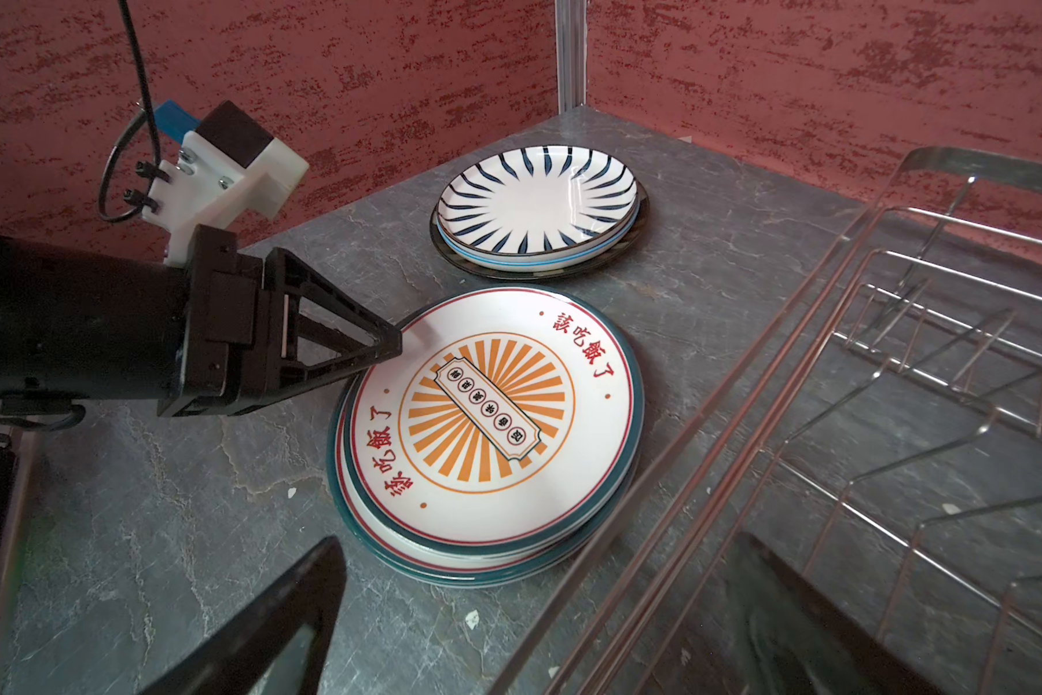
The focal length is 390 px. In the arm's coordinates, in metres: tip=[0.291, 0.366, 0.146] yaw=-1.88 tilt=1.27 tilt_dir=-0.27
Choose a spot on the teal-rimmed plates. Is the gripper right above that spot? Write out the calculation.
Teal-rimmed plates: at (462, 577)
Spot straight below the gripper: (556, 660)
Offset right in the picture ≈ -0.042 m
Offset up in the picture ≈ 0.026 m
Picture right, in the arm's axes = (cos(yaw), sin(yaw)) = (cos(-1.88), sin(-1.88)) = (-0.304, -0.953)
Picture up, in the arm's axes = (-sin(yaw), cos(yaw)) = (0.953, -0.304)
Move = offset right · picture right + offset up · picture up = -0.042 · (-0.304, -0.953) + 0.026 · (0.953, -0.304) = (0.038, 0.032) m
New position = tip + move = (0.291, 0.366) + (0.038, 0.032) = (0.329, 0.398) m
Length of the move = √(0.038² + 0.032²) = 0.050 m
Lined up (within 0.02 m)? 0.050 ≥ 0.02, so no
